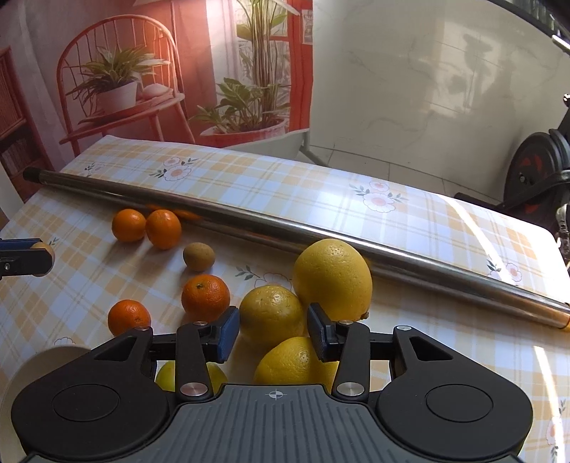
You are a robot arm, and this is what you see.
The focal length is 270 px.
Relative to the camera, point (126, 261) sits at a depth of 25 cm.
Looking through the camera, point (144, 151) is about 41 cm away.
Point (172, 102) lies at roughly 75 cm from the camera.
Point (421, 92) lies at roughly 89 cm from the camera.
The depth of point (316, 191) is 31 cm.
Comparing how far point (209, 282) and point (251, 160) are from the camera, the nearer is point (209, 282).
